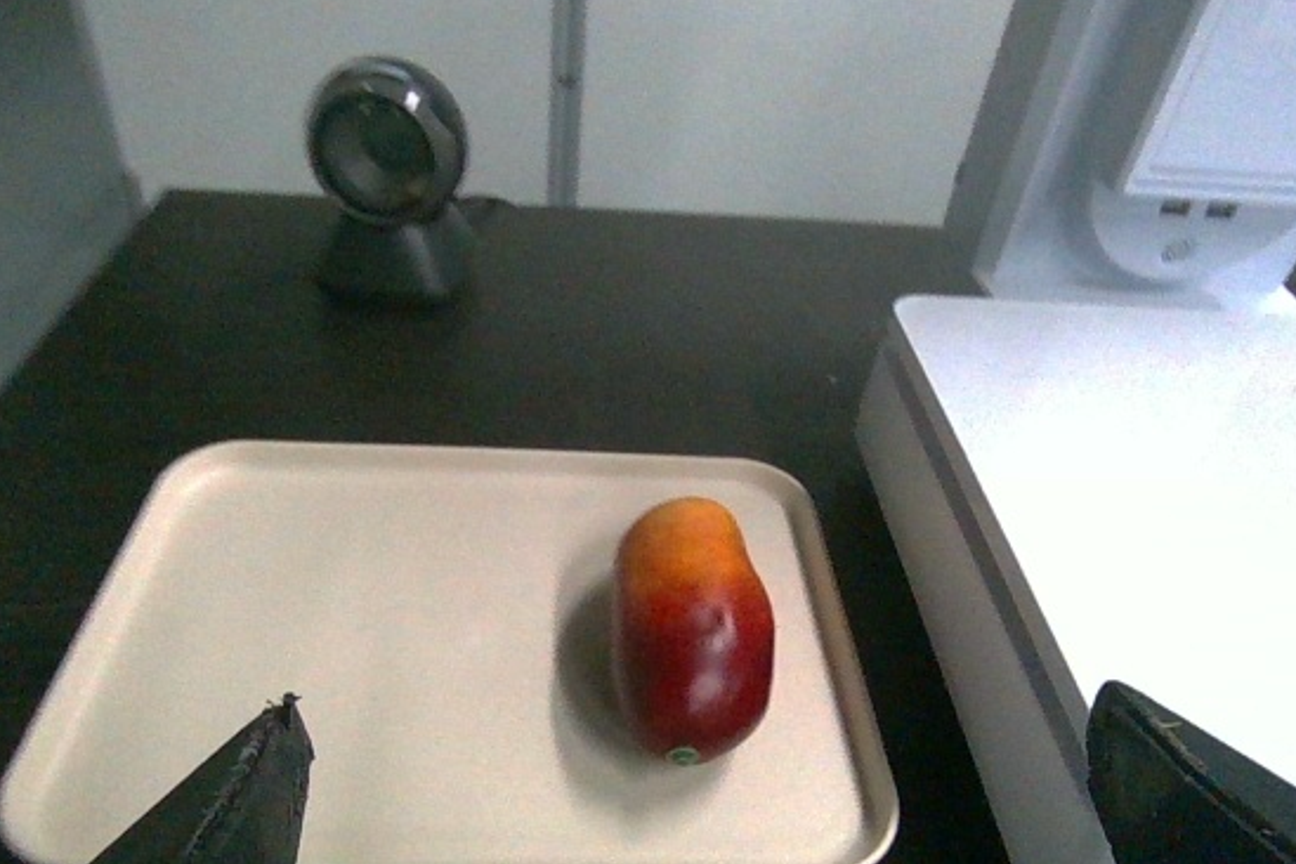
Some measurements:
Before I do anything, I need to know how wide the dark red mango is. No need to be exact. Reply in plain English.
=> The breadth of the dark red mango is about 6 centimeters.
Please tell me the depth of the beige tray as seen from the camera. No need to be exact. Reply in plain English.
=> The z-distance from the camera to the beige tray is 37 centimeters.
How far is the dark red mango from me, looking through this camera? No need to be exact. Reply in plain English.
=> From the lens, the dark red mango is about 32 centimeters away.
